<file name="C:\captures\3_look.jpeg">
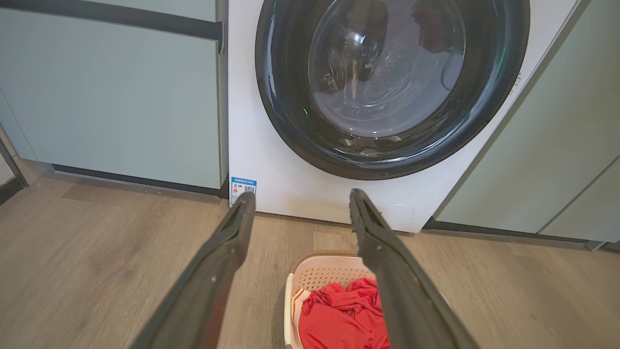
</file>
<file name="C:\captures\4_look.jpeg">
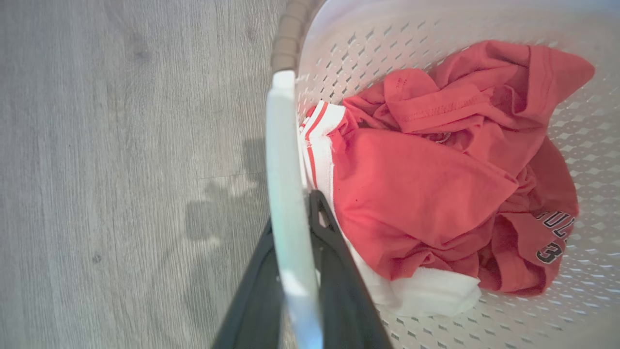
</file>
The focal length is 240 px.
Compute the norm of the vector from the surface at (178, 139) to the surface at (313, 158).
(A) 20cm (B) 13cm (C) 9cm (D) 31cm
A

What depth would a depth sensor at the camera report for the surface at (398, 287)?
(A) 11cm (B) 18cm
B

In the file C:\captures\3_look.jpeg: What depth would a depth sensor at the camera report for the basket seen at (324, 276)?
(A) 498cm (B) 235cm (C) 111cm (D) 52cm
D

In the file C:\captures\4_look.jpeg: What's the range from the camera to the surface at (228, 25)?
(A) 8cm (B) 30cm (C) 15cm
B

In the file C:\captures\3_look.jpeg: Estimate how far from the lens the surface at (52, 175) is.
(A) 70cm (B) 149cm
A

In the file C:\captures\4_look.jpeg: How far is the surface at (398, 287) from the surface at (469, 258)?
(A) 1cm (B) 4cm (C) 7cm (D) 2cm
C

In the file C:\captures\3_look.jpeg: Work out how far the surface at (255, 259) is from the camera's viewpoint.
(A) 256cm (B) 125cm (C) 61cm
C

